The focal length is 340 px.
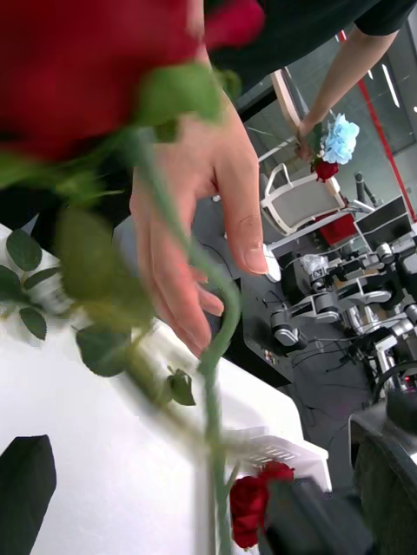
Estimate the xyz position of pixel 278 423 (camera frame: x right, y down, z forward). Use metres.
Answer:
(0.180, 0.367, 0.849)

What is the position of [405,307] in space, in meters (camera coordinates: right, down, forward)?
(1.207, 0.182, 2.057)

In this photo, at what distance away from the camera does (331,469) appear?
287.7cm

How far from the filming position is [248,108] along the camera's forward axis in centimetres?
148.8

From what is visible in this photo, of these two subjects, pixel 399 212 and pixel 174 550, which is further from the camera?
pixel 399 212

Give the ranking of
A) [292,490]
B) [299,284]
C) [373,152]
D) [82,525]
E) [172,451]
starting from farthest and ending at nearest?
[373,152]
[299,284]
[172,451]
[82,525]
[292,490]

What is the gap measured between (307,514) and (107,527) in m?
0.311

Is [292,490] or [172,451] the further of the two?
[172,451]

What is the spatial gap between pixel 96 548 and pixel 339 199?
3.028 m

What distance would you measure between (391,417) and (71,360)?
398mm

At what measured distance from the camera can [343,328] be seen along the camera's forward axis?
5147mm

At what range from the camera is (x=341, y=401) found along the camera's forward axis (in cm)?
384.0

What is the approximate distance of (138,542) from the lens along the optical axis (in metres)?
0.419

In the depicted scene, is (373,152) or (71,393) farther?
(373,152)

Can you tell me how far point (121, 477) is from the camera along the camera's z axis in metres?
0.437

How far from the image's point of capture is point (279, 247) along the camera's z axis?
14.117 ft

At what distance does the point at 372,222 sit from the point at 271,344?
1.591m

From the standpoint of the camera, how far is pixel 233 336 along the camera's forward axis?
2.272 meters

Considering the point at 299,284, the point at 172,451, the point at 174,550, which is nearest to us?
the point at 174,550

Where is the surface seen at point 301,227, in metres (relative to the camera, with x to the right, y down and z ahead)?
(0.981, -0.522, 3.545)

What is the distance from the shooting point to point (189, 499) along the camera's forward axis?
1.692 feet

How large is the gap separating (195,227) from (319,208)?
1168 millimetres

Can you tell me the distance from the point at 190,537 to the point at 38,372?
0.327 metres
